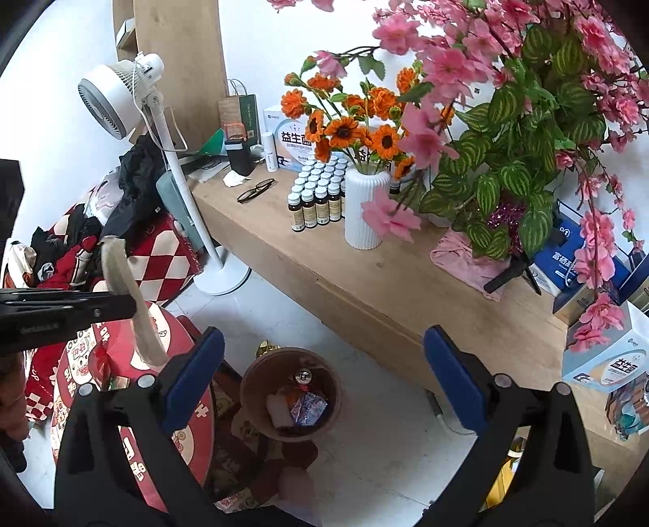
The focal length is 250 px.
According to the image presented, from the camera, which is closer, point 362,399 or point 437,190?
point 437,190

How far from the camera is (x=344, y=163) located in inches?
27.00

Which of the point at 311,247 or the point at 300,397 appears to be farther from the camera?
the point at 300,397

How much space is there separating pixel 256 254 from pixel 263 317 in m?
0.35

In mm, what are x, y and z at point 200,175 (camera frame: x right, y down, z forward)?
(-510, -344, 896)

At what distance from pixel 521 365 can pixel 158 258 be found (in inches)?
49.09

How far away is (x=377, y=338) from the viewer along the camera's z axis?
22.24 inches

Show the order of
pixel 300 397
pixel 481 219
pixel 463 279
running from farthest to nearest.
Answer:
pixel 300 397 > pixel 463 279 > pixel 481 219

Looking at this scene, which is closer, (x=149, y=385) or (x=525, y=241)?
(x=149, y=385)

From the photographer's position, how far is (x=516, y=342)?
16.18 inches

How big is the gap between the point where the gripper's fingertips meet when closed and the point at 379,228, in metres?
0.08

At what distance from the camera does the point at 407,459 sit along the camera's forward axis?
598 mm

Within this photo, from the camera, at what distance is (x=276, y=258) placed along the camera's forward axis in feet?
2.17

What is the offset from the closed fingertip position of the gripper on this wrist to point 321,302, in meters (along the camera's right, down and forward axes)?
(-0.012, 0.076, 0.515)

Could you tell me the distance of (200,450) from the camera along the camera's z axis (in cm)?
30.9

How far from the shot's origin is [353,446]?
651 millimetres

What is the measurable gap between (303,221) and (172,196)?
603mm

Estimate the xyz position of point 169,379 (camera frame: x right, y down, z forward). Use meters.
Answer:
(-0.056, 0.043, 0.069)

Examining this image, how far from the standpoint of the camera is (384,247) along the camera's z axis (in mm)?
609

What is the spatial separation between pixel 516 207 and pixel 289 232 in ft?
1.83

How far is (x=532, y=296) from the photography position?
18.74 inches

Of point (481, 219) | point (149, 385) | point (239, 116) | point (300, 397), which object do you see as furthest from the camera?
point (239, 116)

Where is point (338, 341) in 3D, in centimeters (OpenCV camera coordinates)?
(4.9, 31.2, 90.9)

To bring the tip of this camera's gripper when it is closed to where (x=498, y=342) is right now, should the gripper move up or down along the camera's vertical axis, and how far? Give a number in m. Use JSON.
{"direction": "down", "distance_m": 0.142}

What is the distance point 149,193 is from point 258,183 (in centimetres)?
47.2

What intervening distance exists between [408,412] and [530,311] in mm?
528

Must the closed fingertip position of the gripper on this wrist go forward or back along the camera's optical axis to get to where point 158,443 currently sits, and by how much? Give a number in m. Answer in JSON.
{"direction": "back", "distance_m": 0.088}
